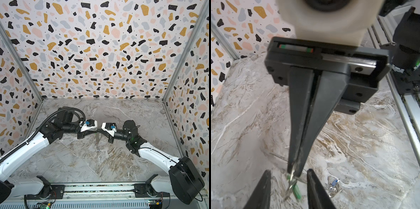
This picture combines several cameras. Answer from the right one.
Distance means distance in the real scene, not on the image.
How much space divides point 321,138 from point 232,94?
1.517 feet

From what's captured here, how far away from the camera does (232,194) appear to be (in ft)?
0.983

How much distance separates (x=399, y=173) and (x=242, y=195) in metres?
0.402

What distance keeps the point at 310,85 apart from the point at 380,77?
0.192 ft

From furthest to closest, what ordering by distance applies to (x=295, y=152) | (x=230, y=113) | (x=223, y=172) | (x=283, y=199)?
(x=230, y=113) > (x=223, y=172) > (x=283, y=199) > (x=295, y=152)

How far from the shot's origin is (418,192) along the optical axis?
289 mm

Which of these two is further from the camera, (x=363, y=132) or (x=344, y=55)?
(x=363, y=132)

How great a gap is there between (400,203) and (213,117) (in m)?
0.670

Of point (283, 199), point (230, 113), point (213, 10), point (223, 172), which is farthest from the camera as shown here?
point (213, 10)

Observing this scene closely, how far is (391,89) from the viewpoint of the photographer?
42.0cm

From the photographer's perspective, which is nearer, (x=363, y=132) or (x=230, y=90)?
(x=363, y=132)

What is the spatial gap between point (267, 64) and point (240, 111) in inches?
17.70

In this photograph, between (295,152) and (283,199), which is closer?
(295,152)

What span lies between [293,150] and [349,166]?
27.5cm

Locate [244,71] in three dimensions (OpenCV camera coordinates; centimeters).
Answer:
(-38.2, -16.5, 57.7)

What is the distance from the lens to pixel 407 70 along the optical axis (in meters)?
0.421

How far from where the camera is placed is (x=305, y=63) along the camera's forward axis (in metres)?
0.096

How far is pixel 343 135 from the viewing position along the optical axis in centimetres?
36.1

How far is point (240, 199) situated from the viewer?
29.3cm

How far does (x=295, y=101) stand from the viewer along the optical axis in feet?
0.302

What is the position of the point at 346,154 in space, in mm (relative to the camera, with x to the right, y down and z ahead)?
(76, 123, 335)

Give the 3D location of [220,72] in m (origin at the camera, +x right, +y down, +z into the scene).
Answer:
(-0.536, -0.174, 0.579)

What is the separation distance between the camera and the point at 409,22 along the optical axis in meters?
0.330
